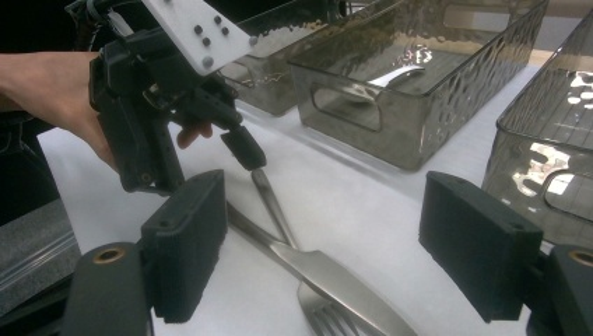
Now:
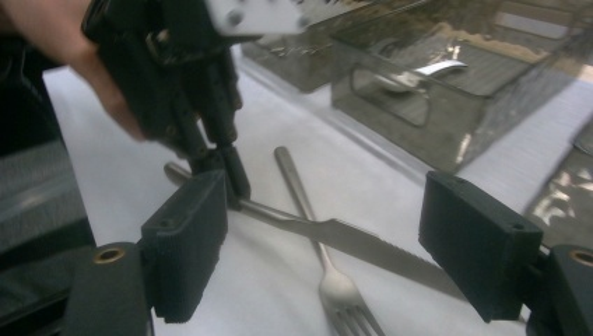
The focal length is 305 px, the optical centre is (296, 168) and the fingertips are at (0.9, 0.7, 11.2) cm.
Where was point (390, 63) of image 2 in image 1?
[346, 77]
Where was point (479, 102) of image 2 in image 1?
[420, 101]
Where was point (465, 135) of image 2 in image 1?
[421, 132]
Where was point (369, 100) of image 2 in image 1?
[334, 114]
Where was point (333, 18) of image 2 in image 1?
[291, 45]
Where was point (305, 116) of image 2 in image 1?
[278, 137]
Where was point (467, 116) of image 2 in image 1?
[413, 115]
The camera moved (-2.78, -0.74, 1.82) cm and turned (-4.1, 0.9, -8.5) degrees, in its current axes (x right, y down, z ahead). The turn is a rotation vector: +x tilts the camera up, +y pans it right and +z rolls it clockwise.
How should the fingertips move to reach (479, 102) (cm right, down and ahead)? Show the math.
Match in image 1: (420, 101)
Lens distortion: small
With the camera's turn undone = (420, 101) rotated by (4.1, -0.9, 8.5) degrees = (427, 97)
Parallax in x = 427 - 479 = -52 px
Pixels from centre = 427 - 296 = 131 px
Depth = (focal length × move right - pixels from centre × move ahead) / parallax = (305 × (-2.78) - 131 × 1.82) / (-52) = (-847.9 - 238.42) / (-52) = -1086.32 / (-52) = 20.9 cm
Right of the camera = (x - centre x) × depth / focal length = (479 - 296) × 20.9 / 305 = 12.5 cm
Down from the camera = (y - centre y) × depth / focal length = (102 - 168) × 20.9 / 305 = -4.5 cm
Offset = (right, down, depth) - fingertips = (12.5, -4.5, 20.9) - (0.9, 0.7, 11.2) = (11.6, -5.2, 9.7) cm
Between the fingers? no
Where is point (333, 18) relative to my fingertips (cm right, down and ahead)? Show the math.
Match in image 1: (291, 45)
Lens distortion: small
With the camera's turn undone = (291, 45) rotated by (4.1, -0.9, 8.5) degrees = (306, 19)
Parallax in x = 306 - 333 = -27 px
Pixels from centre = 306 - 296 = 10 px
Depth = (focal length × move right - pixels from centre × move ahead) / parallax = (305 × (-2.78) - 10 × 1.82) / (-27) = (-847.9 - 18.2) / (-27) = -866.1 / (-27) = 32.1 cm
Right of the camera = (x - centre x) × depth / focal length = (333 - 296) × 32.1 / 305 = 3.9 cm
Down from the camera = (y - centre y) × depth / focal length = (18 - 168) × 32.1 / 305 = -15.8 cm
Offset = (right, down, depth) - fingertips = (3.9, -15.8, 32.1) - (0.9, 0.7, 11.2) = (3.0, -16.5, 20.9) cm
Between the fingers? no
